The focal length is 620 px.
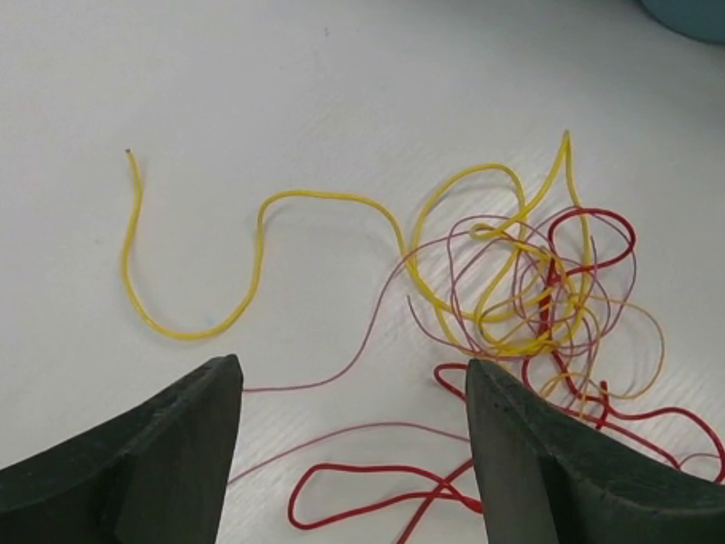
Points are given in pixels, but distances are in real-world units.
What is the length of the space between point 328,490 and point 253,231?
5.72 inches

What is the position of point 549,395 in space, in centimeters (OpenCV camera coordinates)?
(9.9, 6.6, 32.6)

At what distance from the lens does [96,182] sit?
0.36 meters

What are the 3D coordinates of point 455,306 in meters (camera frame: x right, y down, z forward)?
(0.051, 0.019, 0.338)

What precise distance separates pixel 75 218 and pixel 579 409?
295 millimetres

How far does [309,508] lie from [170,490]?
22.8 cm

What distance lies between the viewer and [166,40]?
0.38m

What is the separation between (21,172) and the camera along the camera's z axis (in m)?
0.36

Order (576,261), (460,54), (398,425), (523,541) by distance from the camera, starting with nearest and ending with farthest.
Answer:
(523,541) < (398,425) < (576,261) < (460,54)

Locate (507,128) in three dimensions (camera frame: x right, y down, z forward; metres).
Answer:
(0.086, -0.085, 0.369)

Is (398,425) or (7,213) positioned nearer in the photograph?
(398,425)

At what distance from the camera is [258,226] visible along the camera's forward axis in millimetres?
348

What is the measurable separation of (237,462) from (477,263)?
0.17 meters

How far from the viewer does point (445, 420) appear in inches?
12.69

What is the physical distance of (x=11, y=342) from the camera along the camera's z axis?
33.1cm

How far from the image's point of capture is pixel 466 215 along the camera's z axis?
0.35 metres

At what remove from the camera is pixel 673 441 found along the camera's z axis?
1.052ft

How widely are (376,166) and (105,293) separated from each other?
0.17 metres

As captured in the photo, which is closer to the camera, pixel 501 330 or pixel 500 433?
pixel 500 433

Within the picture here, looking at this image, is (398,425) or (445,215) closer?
(398,425)

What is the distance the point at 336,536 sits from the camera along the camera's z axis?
0.31 m

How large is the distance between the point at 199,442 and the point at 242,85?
29.9cm

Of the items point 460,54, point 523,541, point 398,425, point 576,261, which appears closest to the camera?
point 523,541
